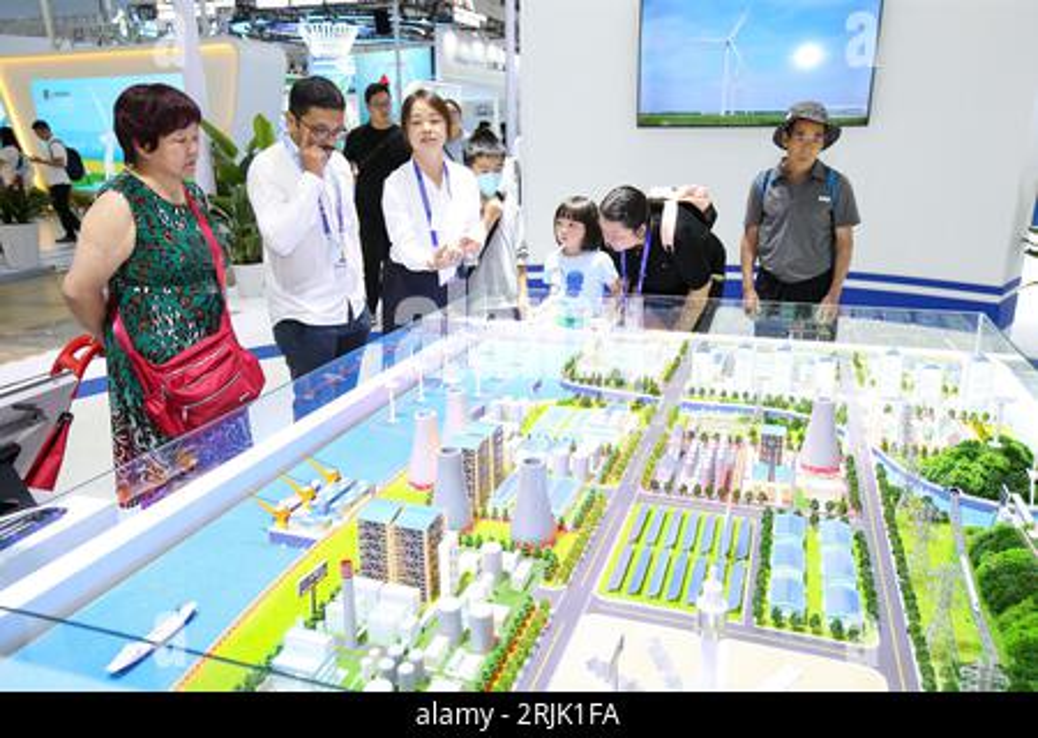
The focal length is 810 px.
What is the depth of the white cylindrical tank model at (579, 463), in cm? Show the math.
Edges: (580, 449), (580, 480)
Physical size ≈ 7.1 cm
Size in pixels = 480 - 449 = 31 px
Depth = focal length × physical size / size in pixels = 810 × 7.1 / 31 = 185.5 cm
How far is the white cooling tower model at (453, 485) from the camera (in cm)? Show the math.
Edges: (445, 447), (459, 531)
Physical size ≈ 17.1 cm
Size in pixels = √((459 - 445)² + (531 - 447)²) = 85 px
Depth = focal length × physical size / size in pixels = 810 × 17.1 / 85 = 163.0 cm
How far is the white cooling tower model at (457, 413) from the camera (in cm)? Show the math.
Edges: (456, 387), (451, 437)
Physical size ≈ 12.6 cm
Size in pixels = √((456 - 451)² + (437 - 387)²) = 50 px
Depth = focal length × physical size / size in pixels = 810 × 12.6 / 50 = 204.1 cm
